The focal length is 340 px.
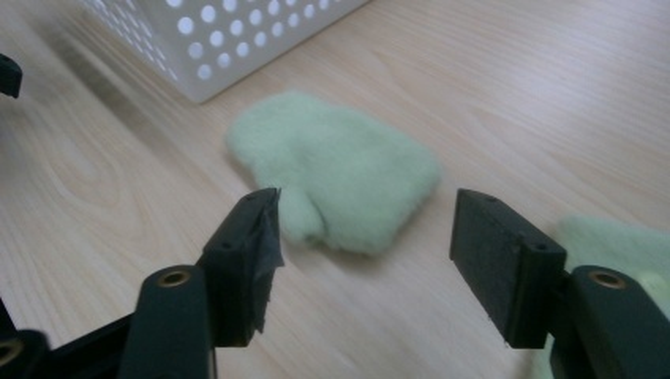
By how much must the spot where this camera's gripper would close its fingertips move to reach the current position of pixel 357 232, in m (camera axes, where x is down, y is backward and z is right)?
(0.011, -0.045, 0.002)

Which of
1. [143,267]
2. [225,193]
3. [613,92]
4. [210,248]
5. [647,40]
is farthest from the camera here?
[647,40]

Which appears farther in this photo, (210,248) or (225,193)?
(225,193)

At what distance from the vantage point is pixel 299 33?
0.250 m

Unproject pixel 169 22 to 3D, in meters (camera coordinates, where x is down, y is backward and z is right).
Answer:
(-0.088, -0.179, -0.086)

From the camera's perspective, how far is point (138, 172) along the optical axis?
201 mm

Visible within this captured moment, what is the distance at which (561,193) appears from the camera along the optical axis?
0.180 m

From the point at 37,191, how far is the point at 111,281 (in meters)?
0.084

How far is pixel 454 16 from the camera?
27.1cm

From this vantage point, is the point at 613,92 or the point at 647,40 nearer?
the point at 613,92

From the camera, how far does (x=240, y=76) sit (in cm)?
23.6

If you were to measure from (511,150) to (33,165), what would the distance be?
0.940 ft

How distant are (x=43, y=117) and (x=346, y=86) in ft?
0.678

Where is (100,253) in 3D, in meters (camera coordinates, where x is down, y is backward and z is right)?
(0.032, -0.175, -0.120)

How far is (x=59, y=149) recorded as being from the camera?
0.214 metres

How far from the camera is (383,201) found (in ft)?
0.541

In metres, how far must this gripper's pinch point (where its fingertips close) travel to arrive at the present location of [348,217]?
0.048

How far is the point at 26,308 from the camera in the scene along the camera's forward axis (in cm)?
16.2

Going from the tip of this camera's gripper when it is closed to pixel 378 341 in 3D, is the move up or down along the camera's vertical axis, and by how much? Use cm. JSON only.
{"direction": "down", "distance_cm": 5.6}

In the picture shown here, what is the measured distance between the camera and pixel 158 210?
187 mm

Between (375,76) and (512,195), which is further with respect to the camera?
(375,76)

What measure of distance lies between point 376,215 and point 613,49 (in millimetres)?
225

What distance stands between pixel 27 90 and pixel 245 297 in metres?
0.284

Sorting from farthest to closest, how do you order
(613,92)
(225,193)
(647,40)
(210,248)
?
1. (647,40)
2. (613,92)
3. (225,193)
4. (210,248)

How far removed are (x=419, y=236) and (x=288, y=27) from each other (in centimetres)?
17.0

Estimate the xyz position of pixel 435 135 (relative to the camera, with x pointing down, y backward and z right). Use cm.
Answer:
(-3.4, -20.6, 6.1)

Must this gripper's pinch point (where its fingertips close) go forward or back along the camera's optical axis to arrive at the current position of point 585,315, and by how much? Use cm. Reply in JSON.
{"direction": "back", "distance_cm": 5.3}
